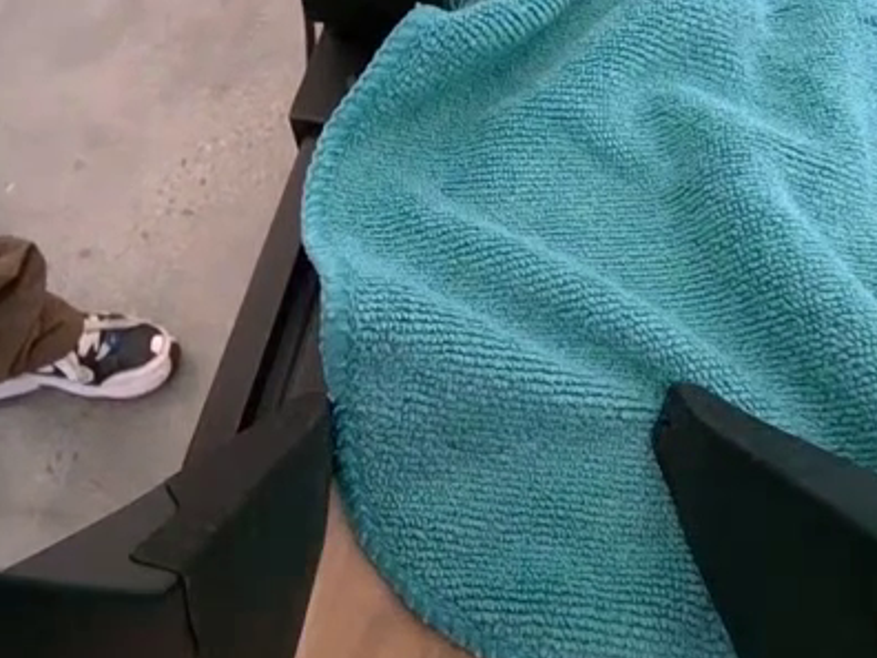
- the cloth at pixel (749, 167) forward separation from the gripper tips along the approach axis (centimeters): 3.3
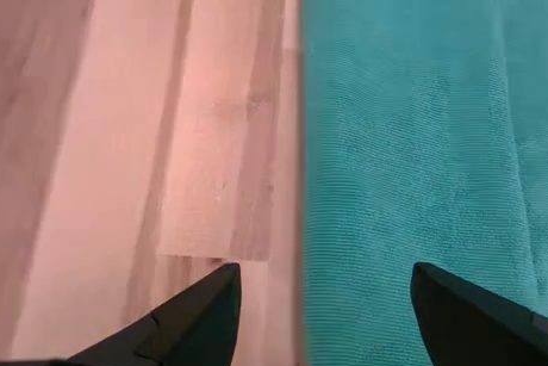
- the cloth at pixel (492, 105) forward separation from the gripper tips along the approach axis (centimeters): 11.1
